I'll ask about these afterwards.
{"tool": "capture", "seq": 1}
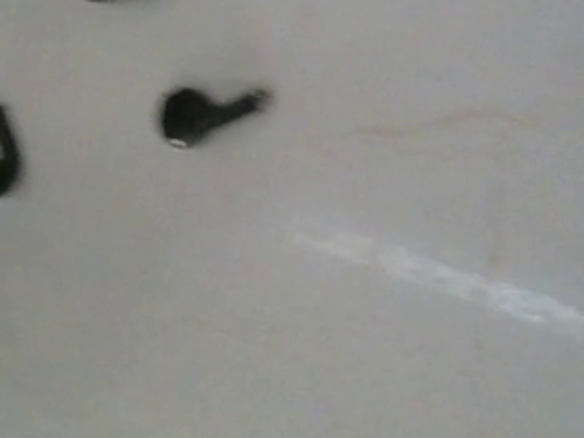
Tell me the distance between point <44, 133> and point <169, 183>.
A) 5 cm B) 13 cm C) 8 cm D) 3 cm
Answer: A
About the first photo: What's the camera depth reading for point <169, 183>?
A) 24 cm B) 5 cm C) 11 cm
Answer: A
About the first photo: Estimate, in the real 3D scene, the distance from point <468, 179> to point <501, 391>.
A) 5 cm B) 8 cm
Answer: A
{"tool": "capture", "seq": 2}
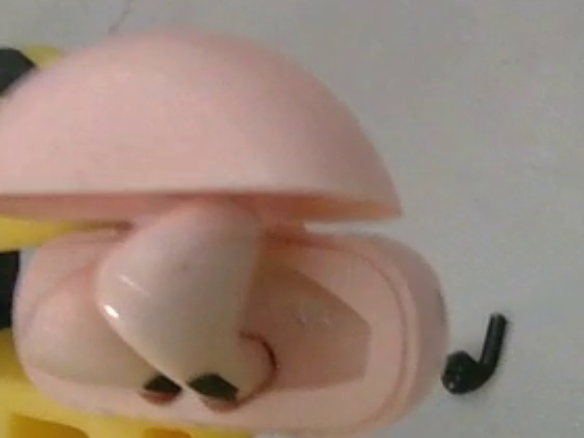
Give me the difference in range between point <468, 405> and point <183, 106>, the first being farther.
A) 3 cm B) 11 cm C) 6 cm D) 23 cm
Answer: D
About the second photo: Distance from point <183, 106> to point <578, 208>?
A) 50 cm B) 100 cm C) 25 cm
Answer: C
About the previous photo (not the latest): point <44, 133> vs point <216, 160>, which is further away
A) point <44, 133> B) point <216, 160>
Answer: A
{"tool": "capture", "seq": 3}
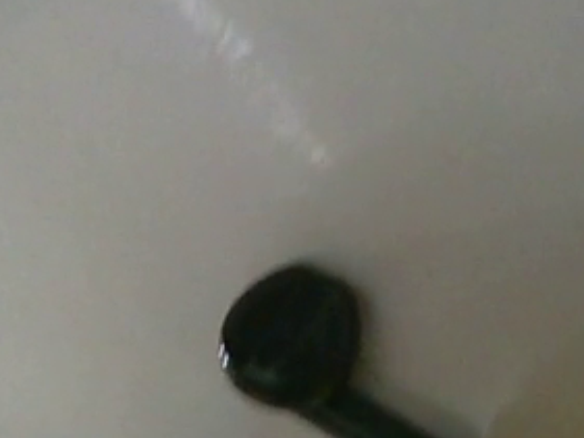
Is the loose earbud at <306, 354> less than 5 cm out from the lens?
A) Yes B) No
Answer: B
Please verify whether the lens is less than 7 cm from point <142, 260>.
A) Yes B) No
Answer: B
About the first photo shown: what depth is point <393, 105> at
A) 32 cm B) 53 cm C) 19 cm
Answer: C
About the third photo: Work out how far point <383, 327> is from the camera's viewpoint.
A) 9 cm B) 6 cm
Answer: A
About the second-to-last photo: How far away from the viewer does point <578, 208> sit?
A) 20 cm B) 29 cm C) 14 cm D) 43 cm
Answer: B
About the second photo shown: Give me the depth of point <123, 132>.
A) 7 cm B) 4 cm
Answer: A
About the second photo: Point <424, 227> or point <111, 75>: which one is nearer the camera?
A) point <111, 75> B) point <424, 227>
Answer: A
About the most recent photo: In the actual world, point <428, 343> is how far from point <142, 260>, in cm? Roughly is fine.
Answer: 4 cm
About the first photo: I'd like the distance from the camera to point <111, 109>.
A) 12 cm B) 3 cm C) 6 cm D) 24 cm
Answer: D
